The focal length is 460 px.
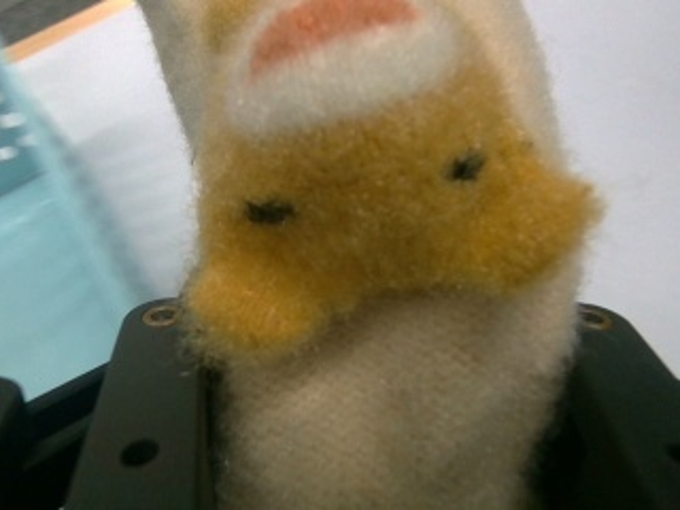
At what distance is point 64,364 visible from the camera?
21.1cm

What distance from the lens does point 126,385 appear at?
65 mm

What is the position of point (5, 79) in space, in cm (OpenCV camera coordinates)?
(-14.0, -7.3, 18.5)

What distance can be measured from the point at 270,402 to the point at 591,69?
29.4cm

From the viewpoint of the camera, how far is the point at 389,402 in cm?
6.5

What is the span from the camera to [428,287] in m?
0.064

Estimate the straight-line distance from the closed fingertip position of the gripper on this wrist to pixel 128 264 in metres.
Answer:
0.166

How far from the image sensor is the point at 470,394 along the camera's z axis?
2.61 inches

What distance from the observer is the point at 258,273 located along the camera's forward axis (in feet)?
0.203

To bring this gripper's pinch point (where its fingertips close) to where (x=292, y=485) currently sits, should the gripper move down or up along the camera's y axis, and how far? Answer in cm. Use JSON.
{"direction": "down", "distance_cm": 3.1}

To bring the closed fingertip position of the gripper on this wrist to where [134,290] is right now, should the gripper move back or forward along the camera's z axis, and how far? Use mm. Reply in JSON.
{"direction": "forward", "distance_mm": 116}

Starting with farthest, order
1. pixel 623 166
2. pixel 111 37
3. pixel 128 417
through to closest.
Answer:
pixel 111 37, pixel 623 166, pixel 128 417

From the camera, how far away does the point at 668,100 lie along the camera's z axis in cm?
26.6

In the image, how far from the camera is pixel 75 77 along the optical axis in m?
0.278

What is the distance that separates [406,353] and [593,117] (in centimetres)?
25.6

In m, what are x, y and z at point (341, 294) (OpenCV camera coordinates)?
(0.000, 0.005, 0.063)

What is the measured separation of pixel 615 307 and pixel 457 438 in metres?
0.194

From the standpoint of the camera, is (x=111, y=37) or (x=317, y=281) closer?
(x=317, y=281)

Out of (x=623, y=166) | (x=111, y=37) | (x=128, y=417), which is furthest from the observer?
(x=111, y=37)

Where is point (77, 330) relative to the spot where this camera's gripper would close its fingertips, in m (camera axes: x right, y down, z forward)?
(-0.132, 0.034, 0.105)

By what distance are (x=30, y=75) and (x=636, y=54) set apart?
1.212 ft

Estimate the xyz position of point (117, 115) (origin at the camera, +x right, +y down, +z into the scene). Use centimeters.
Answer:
(-13.2, -8.2, 26.7)

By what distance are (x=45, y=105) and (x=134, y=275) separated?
0.131 meters

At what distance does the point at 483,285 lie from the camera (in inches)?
2.50

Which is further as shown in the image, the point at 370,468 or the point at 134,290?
the point at 134,290

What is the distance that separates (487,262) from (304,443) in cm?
3.5

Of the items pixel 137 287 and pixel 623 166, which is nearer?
pixel 137 287
